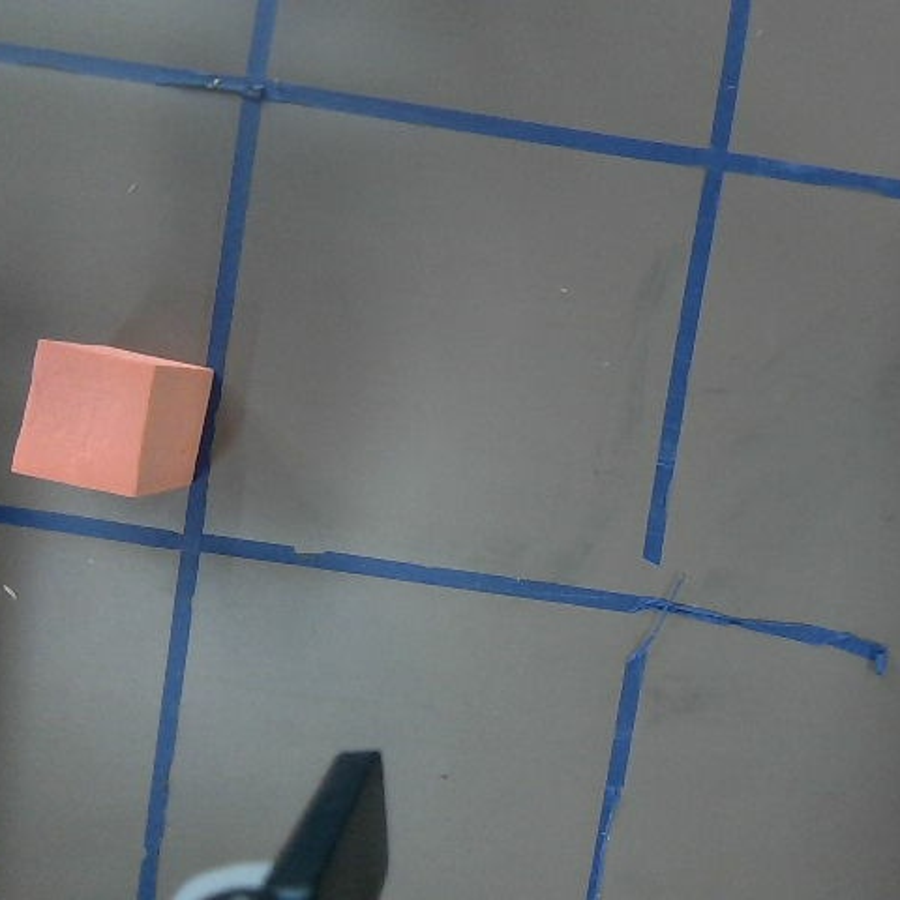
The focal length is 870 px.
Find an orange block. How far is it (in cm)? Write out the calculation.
Position in the image: (115, 417)
Endpoints: (98, 488), (127, 351)
Span in pixels = √((127 - 98)² + (488 - 351)²) = 140 px
Actual span ≈ 6.6 cm
Depth = focal length × actual span / span in pixels = 870 × 6.6 / 140 = 41.0 cm
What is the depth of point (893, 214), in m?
0.462
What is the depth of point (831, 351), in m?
0.466
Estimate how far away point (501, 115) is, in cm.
45.5
